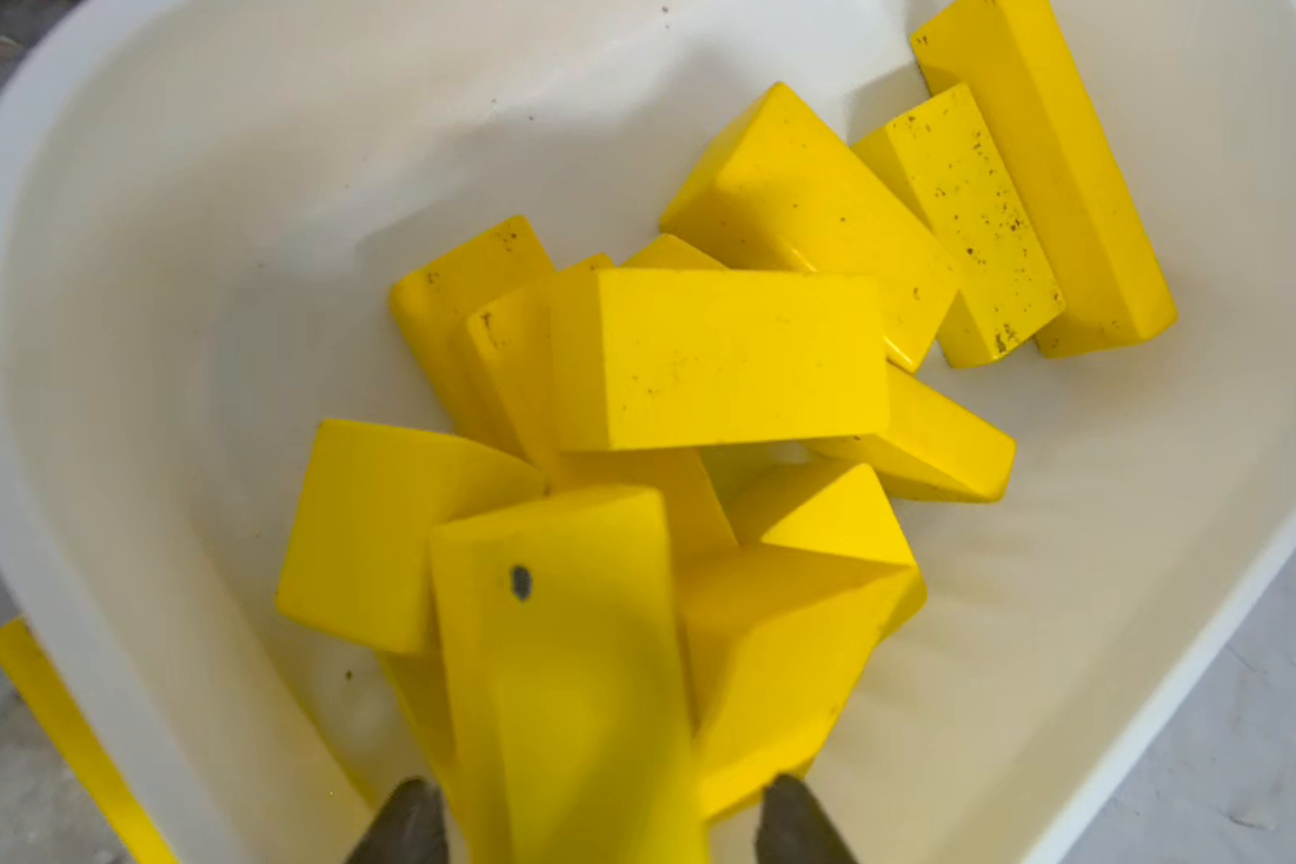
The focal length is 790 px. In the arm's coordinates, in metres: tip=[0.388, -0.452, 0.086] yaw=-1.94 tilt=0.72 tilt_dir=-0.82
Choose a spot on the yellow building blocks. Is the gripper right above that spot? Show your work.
Yellow building blocks: pixel (718, 354)
Spot straight below the gripper: (593, 806)
Error right in the picture ≈ 0.022 m
Error up in the picture ≈ 0.056 m
Picture right, in the arm's axes = (cos(yaw), sin(yaw)) = (cos(-1.94), sin(-1.94)) = (-0.361, -0.933)
Picture up, in the arm's axes = (-sin(yaw), cos(yaw)) = (0.933, -0.361)
Move = error right * picture right + error up * picture up = 0.022 * (-0.361, -0.933) + 0.056 * (0.933, -0.361) = (0.044, -0.041) m
Target = tip + move = (0.388, -0.452) + (0.044, -0.041) = (0.432, -0.493) m
Length of the move = sqrt(0.044^2 + (-0.041)^2) = 0.060 m
Lined up (within 0.02 m)? 0.060 >= 0.02, so no
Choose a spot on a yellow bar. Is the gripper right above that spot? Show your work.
Yellow bar: pixel (571, 736)
Spot straight below the gripper: (593, 806)
Error right in the picture ≈ -0.003 m
Error up in the picture ≈ 0.008 m
Picture right, in the arm's axes = (cos(yaw), sin(yaw)) = (cos(-1.94), sin(-1.94)) = (-0.361, -0.933)
Picture up, in the arm's axes = (-sin(yaw), cos(yaw)) = (0.933, -0.361)
Move = error right * picture right + error up * picture up = -0.003 * (-0.361, -0.933) + 0.008 * (0.933, -0.361) = (0.009, 0.000) m
Target = tip + move = (0.388, -0.452) + (0.009, 0.000) = (0.397, -0.452) m
Length of the move = sqrt(0.009^2 + 0.000^2) = 0.009 m
Lined up (within 0.02 m)? 0.009 < 0.02, so yes
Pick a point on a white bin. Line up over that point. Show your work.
White bin: pixel (246, 147)
Spot straight below the gripper: (593, 806)
Error right in the picture ≈ -0.047 m
Error up in the picture ≈ 0.089 m
Picture right, in the arm's axes = (cos(yaw), sin(yaw)) = (cos(-1.94), sin(-1.94)) = (-0.361, -0.933)
Picture up, in the arm's axes = (-sin(yaw), cos(yaw)) = (0.933, -0.361)
Move = error right * picture right + error up * picture up = -0.047 * (-0.361, -0.933) + 0.089 * (0.933, -0.361) = (0.100, 0.012) m
Target = tip + move = (0.388, -0.452) + (0.100, 0.012) = (0.488, -0.440) m
Length of the move = sqrt(0.100^2 + 0.012^2) = 0.101 m
Lined up before moving (within 0.02 m)? 0.101 >= 0.02, so no
